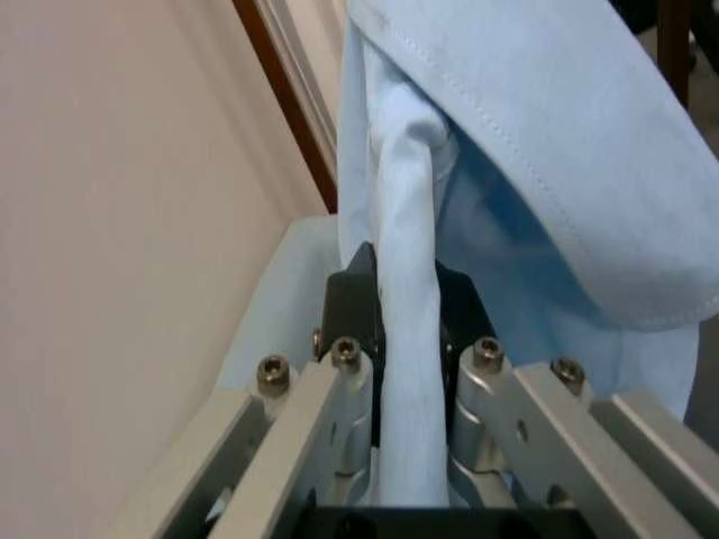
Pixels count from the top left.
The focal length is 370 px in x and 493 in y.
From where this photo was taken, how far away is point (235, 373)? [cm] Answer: Its depth is about 55.7 cm.
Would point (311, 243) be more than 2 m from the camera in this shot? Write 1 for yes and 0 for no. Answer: 0
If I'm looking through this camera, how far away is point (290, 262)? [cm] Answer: Its depth is about 69.5 cm.
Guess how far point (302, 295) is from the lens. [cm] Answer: Somewhere near 67.1 cm.
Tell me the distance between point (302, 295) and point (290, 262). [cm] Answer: The distance is about 5.9 cm.
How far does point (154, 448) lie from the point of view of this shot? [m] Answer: I'd estimate 0.480 m.
